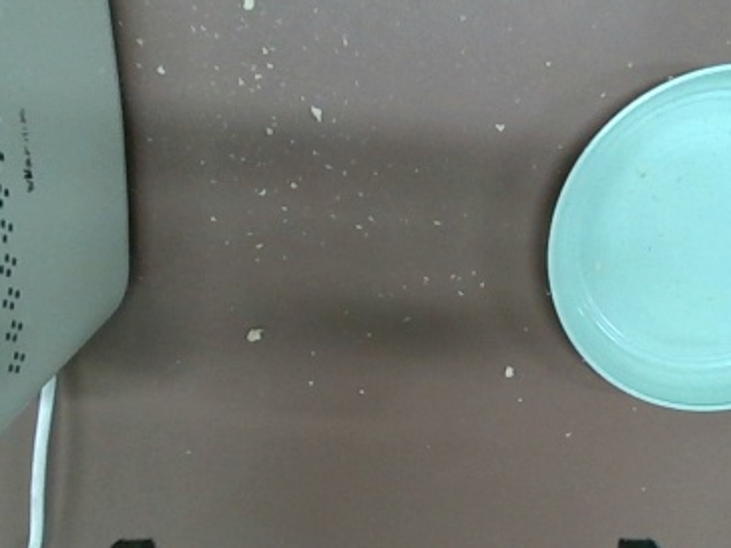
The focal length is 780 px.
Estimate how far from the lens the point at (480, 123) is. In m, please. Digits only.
0.415

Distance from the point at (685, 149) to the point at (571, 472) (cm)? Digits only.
21.3

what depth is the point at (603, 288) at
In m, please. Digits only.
0.435

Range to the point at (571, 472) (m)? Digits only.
0.485

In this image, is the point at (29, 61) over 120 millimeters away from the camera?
Yes.

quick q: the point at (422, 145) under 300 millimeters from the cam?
No.

